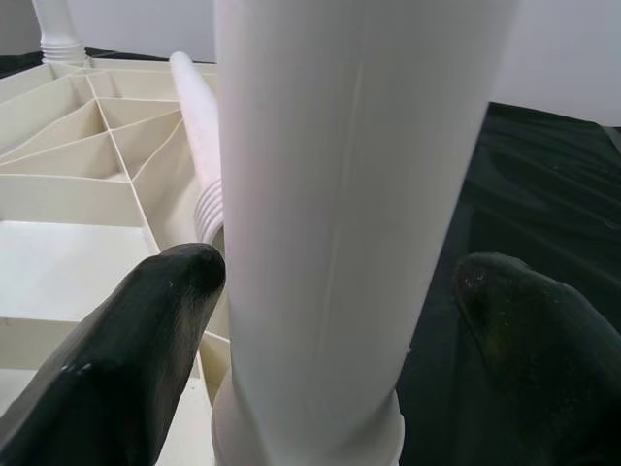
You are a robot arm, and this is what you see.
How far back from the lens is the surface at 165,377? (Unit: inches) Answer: 2.7 inches.
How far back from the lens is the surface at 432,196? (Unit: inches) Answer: 2.3 inches.
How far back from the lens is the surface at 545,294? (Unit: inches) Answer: 2.8 inches.
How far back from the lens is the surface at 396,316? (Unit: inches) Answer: 2.7 inches.
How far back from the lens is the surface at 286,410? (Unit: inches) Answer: 3.0 inches.
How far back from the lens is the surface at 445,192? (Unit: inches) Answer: 2.3 inches.
